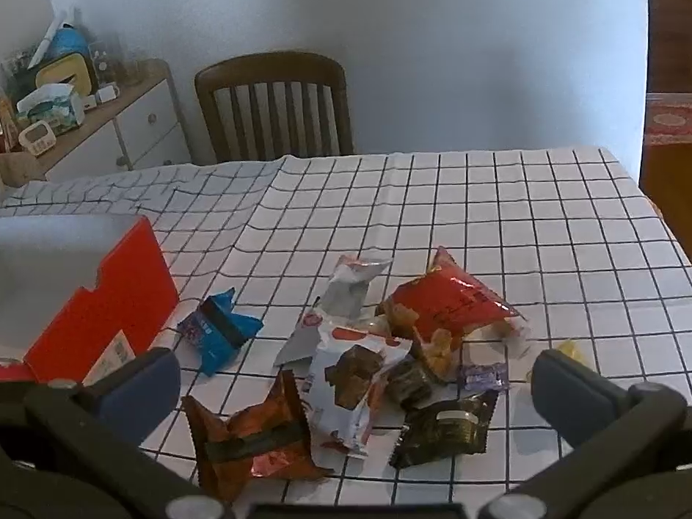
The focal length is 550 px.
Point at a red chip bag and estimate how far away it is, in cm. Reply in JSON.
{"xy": [449, 296], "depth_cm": 41.6}
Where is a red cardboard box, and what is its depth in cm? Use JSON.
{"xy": [45, 296], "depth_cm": 59.2}
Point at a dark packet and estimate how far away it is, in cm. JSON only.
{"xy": [445, 429], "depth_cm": 33.5}
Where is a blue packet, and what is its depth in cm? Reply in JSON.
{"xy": [216, 329], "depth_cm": 46.3}
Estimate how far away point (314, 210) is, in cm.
68.2
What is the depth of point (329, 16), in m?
1.30
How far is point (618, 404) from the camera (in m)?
0.08
